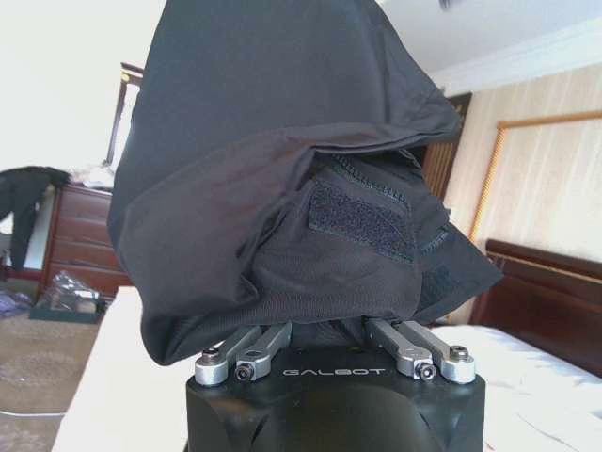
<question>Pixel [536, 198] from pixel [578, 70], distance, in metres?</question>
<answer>0.763</answer>
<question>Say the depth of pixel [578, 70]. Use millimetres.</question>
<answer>2128</answer>
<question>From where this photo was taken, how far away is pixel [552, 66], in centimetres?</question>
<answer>227.8</answer>
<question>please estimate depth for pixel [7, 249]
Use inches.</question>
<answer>89.4</answer>
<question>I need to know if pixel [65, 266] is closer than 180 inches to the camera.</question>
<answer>Yes</answer>
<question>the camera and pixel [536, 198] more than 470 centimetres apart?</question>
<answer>No</answer>
